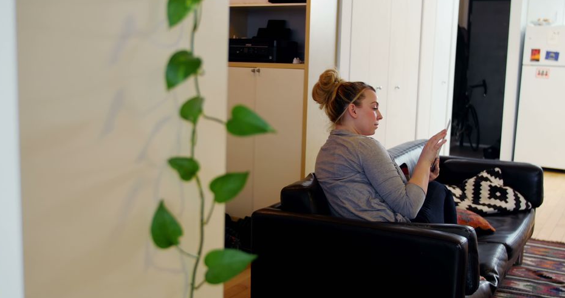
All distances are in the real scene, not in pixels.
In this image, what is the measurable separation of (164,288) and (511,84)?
292 inches

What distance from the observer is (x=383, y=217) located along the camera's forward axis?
240 centimetres

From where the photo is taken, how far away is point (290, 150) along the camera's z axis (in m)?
4.07

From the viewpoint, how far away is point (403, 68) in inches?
203

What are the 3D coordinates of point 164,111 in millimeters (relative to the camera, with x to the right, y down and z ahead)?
(-148, -47, 798)

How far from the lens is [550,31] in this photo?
23.7ft

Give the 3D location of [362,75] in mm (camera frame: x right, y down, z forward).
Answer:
(562, -513, 4413)

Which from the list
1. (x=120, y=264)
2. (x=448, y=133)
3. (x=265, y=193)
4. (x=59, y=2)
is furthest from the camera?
(x=448, y=133)

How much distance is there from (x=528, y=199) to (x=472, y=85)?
627 cm

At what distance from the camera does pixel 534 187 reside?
357 cm

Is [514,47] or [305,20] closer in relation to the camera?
[305,20]

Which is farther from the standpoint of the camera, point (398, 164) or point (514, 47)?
point (514, 47)

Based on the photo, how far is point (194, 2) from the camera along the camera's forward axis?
725 millimetres

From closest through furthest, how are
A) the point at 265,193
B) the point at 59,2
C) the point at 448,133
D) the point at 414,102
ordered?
the point at 59,2, the point at 265,193, the point at 414,102, the point at 448,133

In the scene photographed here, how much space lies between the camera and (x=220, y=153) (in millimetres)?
896

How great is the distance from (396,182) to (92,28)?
1817 mm

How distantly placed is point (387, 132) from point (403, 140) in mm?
484

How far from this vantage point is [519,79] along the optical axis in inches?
303

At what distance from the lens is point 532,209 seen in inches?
143

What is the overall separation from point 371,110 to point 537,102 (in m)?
5.59

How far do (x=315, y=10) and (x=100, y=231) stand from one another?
3.31 m

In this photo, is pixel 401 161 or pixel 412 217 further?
pixel 401 161

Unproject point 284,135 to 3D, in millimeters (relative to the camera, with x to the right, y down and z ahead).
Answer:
(10, -90, 4060)
